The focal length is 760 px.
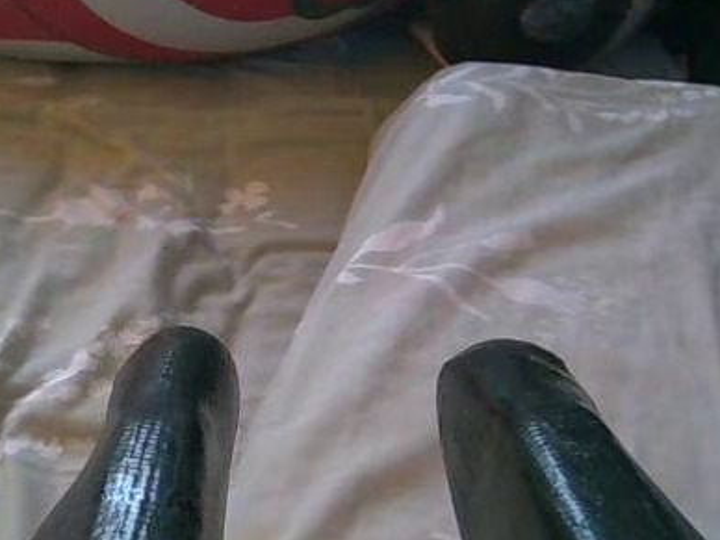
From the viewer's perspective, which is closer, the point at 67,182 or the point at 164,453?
the point at 164,453

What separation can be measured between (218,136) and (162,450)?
55.2 cm

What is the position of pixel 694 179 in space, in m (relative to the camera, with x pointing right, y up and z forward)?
(0.197, 0.052, 0.468)

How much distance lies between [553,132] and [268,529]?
0.333 metres

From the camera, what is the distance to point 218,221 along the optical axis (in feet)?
1.740

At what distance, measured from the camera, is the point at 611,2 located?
60.3 centimetres

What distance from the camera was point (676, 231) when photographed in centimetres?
42.6

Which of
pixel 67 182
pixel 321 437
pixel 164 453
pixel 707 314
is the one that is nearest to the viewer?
pixel 164 453

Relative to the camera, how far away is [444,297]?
1.204ft

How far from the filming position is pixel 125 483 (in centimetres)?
6.2

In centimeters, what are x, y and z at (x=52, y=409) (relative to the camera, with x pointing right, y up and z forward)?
(-16.8, -7.6, 38.9)

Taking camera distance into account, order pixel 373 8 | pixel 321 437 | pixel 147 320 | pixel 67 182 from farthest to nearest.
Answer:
pixel 373 8 > pixel 67 182 > pixel 147 320 > pixel 321 437

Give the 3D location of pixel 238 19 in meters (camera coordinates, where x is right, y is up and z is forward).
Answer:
(-0.096, 0.196, 0.597)

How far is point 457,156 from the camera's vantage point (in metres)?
0.464

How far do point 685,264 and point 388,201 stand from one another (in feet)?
0.527

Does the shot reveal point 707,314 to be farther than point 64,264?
No

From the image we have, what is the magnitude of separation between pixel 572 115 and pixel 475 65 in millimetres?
85

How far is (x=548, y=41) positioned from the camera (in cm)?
58.0

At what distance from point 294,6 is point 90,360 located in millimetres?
339

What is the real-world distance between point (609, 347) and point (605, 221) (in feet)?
0.329

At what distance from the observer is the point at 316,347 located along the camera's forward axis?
0.349 metres

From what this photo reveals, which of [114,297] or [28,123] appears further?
[28,123]

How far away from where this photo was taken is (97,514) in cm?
5.9
